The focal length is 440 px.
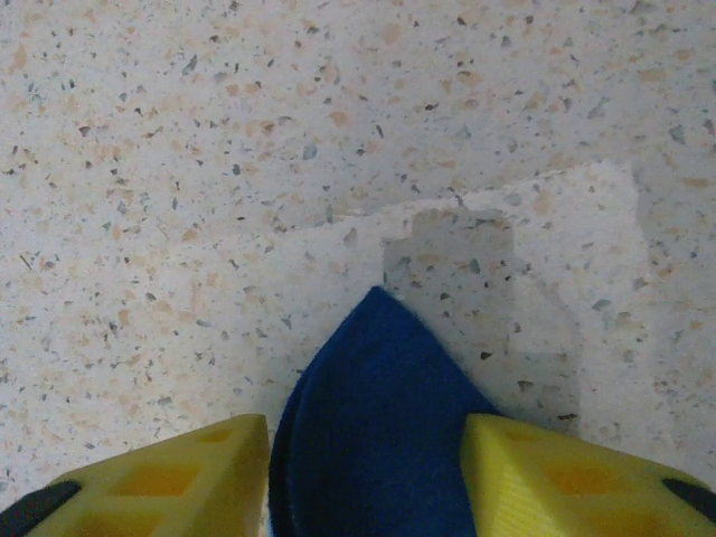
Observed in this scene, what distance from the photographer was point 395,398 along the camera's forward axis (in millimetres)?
93

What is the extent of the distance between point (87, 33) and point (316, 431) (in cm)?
11.1

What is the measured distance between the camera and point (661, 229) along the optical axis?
85 millimetres

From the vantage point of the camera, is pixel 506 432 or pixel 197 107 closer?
pixel 506 432

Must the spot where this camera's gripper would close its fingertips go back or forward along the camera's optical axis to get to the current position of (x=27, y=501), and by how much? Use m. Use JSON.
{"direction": "back", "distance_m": 0.033}

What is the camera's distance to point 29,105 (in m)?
0.111

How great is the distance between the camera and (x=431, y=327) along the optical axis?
0.309ft

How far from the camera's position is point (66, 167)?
4.31 inches

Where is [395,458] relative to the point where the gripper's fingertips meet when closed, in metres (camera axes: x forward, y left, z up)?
(0.000, -0.006, -0.005)

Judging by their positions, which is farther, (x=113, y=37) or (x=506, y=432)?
(x=113, y=37)

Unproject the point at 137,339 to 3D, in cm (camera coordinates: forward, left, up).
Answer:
(10.7, 5.5, -1.6)

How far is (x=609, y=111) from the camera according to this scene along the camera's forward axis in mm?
87

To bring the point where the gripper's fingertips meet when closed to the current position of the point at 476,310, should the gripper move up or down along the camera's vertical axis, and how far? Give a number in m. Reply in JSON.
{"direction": "up", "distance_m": 0.027}

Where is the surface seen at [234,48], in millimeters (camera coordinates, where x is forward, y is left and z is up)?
(101, 29, 52)

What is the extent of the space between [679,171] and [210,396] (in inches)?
4.38

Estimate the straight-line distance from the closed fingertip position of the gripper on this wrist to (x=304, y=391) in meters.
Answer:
0.016

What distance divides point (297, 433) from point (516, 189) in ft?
0.231

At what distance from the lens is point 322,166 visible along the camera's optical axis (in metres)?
0.097

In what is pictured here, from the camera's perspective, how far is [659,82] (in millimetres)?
85

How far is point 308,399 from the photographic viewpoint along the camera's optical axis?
9.6cm

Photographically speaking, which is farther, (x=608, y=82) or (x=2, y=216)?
(x=2, y=216)

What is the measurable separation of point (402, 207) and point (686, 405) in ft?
0.226

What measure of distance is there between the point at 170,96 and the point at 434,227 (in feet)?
0.229

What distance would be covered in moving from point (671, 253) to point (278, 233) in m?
0.081

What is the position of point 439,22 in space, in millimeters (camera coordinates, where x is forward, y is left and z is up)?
(92, -17, 53)
